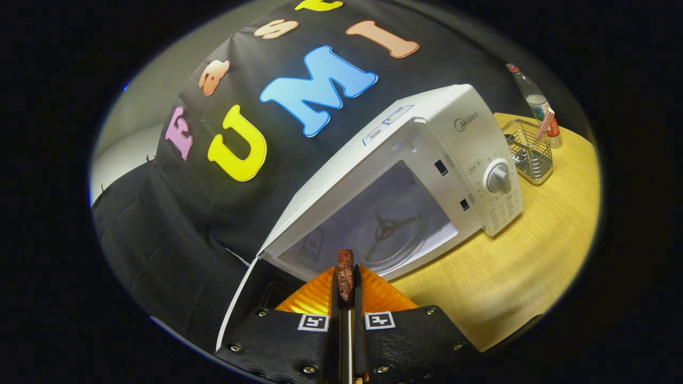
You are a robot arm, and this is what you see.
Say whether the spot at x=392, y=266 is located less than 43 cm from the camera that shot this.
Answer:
yes
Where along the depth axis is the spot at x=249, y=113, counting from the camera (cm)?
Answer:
around 52.6 cm
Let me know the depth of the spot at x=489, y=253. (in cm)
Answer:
around 18.7 cm
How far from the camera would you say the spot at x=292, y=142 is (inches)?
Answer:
around 23.0 in
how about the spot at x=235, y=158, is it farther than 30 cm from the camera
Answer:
yes
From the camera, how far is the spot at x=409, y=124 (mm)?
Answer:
around 130 mm
